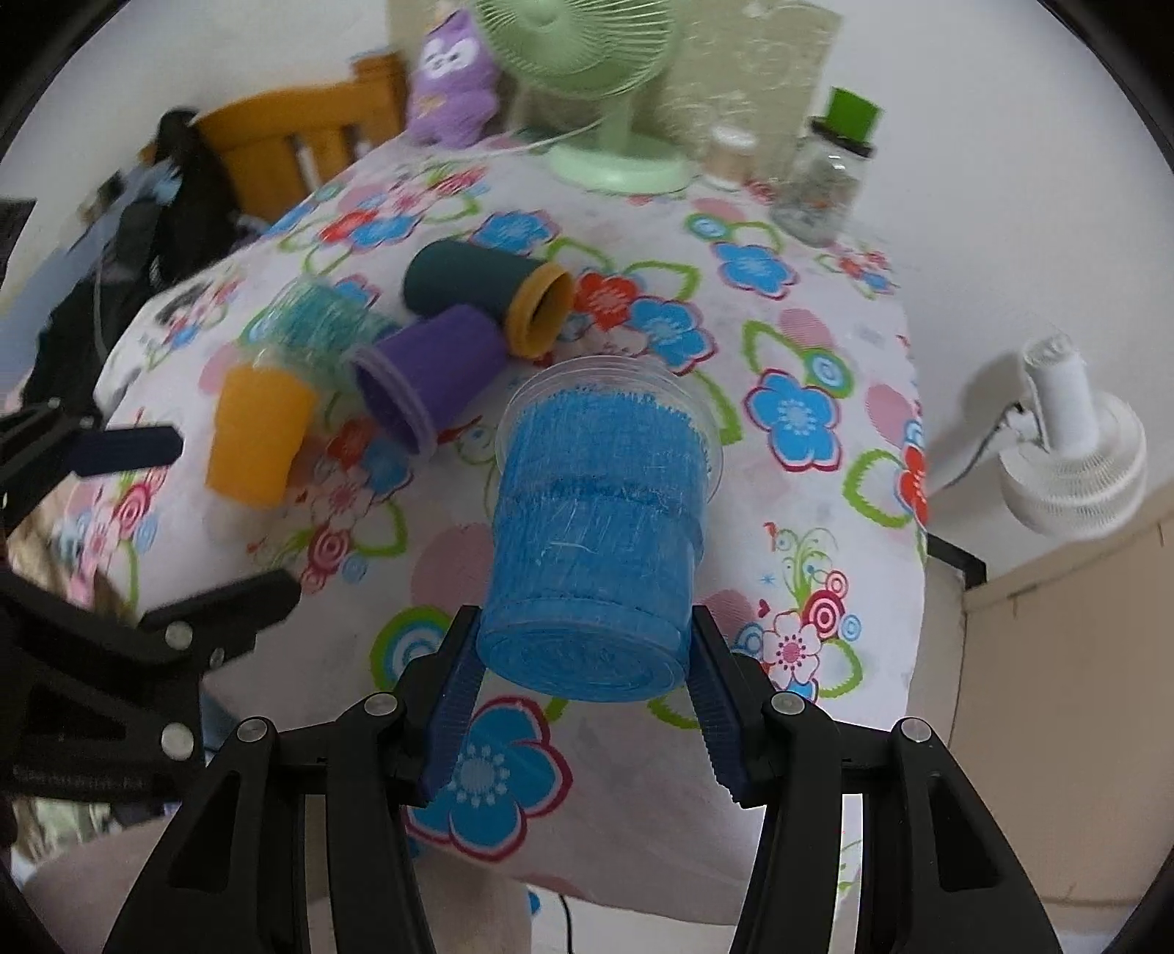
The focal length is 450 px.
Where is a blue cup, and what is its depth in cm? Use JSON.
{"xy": [593, 528], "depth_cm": 10.2}
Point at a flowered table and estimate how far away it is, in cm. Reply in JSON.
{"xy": [807, 411], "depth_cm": 29.3}
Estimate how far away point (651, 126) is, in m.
0.440
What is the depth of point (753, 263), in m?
0.362
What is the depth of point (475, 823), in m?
0.180
